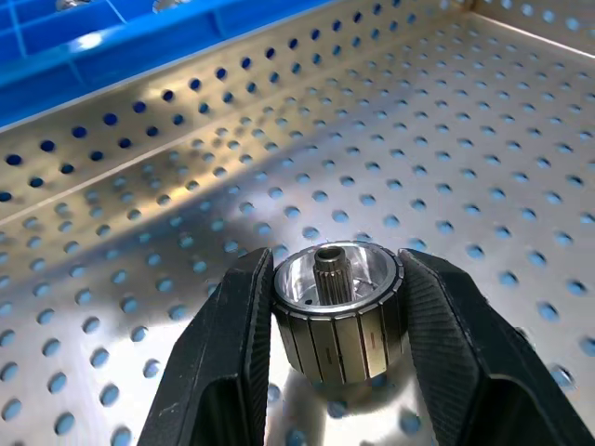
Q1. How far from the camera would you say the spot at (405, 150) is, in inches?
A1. 7.0 inches

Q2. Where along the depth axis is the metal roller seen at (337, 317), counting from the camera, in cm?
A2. 8.1 centimeters

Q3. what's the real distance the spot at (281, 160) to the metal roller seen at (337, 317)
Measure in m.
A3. 0.120 meters

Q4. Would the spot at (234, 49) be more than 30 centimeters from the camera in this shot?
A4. nope

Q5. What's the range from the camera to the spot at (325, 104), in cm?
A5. 21.3 centimeters

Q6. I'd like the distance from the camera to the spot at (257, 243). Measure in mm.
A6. 155 millimeters

